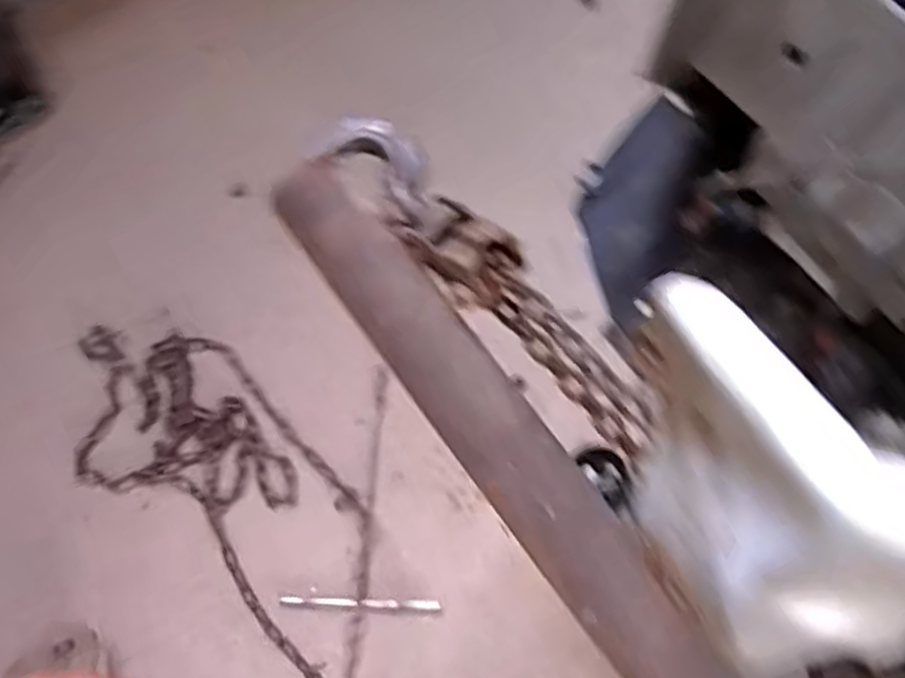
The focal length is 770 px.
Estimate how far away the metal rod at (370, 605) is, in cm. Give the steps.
Edge pixels: (279, 601), (441, 607)
Actual size ≈ 19.2 cm
Size in the image = √((441 − 279)² + (607 − 601)²) = 162 px
Distance = focal length × actual size / size in the image = 770 × 19.2 / 162 = 91.3 cm
